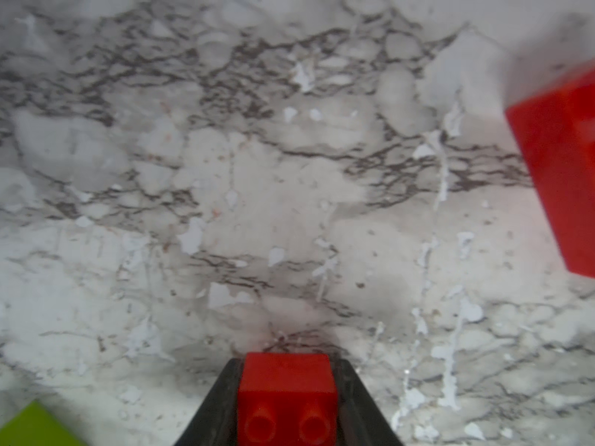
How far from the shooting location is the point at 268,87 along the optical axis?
0.087 meters

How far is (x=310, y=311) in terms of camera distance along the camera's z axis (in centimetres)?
9.6

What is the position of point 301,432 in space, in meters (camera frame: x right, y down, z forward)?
(0.001, 0.054, 0.069)

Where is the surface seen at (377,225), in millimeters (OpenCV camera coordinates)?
(29, 1, 94)

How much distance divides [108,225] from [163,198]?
23 mm

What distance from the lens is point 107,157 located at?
0.086 metres

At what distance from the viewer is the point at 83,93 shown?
0.273 ft

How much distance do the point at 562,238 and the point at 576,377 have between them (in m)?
0.057

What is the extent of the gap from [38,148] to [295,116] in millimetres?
91

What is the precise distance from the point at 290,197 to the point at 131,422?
106mm

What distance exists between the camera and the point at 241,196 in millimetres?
90

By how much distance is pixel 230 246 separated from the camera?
0.092 meters

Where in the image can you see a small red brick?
[286, 398]

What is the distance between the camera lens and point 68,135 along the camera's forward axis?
3.32 inches

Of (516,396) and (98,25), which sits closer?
(98,25)

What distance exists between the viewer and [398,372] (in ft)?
0.329
